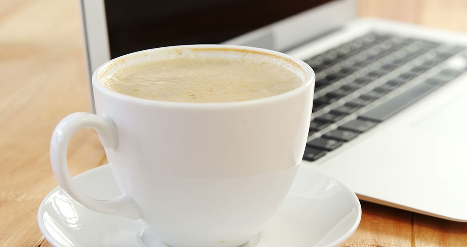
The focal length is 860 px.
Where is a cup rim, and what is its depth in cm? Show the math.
Pixel: (207, 104)
Opposite edges: (91, 82), (314, 78)
Size in pixels = √((314 - 91)² + (82 - 78)²) = 223 px
Real size ≈ 9.9 cm
Depth = focal length · real size / size in pixels = 860 · 9.9 / 223 = 38.2 cm
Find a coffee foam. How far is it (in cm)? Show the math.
Pixel: (201, 75)
Opposite edges: (97, 75), (305, 75)
Size in pixels = 305 - 97 = 208 px
Real size ≈ 10.5 cm
Depth = focal length · real size / size in pixels = 860 · 10.5 / 208 = 43.4 cm
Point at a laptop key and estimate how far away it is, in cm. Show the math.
Pixel: (398, 102)
Opposite edges: (360, 118), (433, 84)
Size in pixels = √((433 - 360)² + (118 - 84)²) = 81 px
Real size ≈ 5.6 cm
Depth = focal length · real size / size in pixels = 860 · 5.6 / 81 = 59.5 cm
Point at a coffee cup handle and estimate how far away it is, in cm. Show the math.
Pixel: (62, 166)
Opposite edges: (66, 117), (111, 213)
Size in pixels = √((111 - 66)² + (213 - 117)²) = 106 px
Real size ≈ 4.8 cm
Depth = focal length · real size / size in pixels = 860 · 4.8 / 106 = 38.9 cm
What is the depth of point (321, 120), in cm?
56.1
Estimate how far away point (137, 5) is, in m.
0.591
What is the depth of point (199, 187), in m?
0.387
